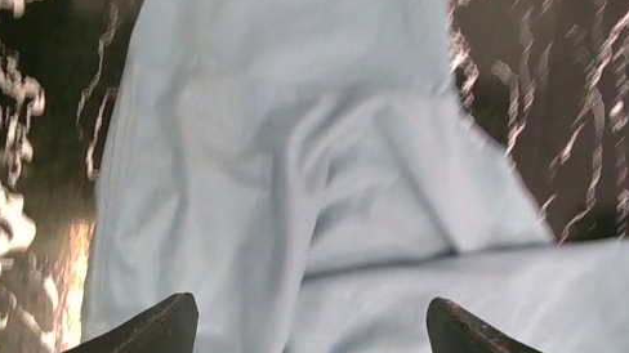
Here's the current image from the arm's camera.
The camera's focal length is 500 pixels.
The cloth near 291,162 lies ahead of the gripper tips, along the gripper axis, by 17.3 centimeters.
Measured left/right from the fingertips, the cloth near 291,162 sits 1.6 centimeters to the left.
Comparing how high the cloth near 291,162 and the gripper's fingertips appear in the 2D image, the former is higher.
